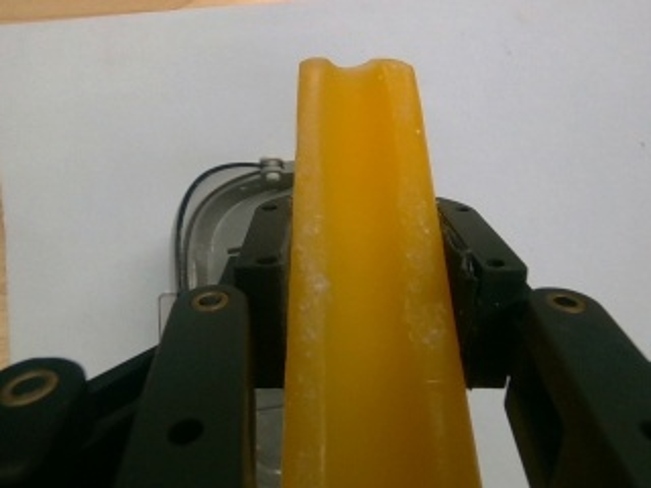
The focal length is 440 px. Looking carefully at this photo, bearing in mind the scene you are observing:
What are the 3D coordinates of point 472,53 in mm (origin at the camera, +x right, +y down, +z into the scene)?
(92, -119, 272)

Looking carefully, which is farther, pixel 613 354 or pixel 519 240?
pixel 519 240

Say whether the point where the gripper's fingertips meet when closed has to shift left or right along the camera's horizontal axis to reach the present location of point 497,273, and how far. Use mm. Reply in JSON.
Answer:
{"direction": "right", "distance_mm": 18}

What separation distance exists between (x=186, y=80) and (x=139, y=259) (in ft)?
0.332

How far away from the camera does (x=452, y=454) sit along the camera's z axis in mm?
67

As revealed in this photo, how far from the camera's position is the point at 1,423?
0.052 metres

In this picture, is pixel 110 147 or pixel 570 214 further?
pixel 570 214

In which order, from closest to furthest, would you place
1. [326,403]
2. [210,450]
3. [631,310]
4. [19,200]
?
[210,450], [326,403], [19,200], [631,310]

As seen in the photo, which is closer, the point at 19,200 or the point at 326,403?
the point at 326,403

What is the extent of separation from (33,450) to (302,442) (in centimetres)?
3.5

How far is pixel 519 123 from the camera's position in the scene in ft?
0.861

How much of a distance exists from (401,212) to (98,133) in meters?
0.195

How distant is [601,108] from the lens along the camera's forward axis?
275mm

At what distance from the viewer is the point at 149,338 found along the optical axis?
0.200 m

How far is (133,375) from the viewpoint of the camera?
70 millimetres

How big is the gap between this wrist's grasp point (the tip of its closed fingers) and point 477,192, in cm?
15.5

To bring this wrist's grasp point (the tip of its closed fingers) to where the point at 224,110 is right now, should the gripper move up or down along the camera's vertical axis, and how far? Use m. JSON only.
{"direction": "up", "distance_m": 0.074}

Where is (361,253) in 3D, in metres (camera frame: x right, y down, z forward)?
(0.007, 0.002, 0.083)

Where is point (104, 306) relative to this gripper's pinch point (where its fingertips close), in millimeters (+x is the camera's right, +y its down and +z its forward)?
(-112, 26, 90)

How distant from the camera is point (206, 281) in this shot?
0.182 metres

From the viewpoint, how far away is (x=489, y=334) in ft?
0.262

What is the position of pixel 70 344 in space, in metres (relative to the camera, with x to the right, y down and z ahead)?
(-0.112, 0.044, 0.195)

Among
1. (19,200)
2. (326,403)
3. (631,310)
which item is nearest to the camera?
(326,403)

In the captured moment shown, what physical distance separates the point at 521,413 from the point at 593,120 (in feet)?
0.858

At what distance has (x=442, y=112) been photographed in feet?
0.842

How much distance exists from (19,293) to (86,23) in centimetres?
15.1

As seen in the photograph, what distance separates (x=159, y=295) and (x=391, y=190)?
13.5 centimetres
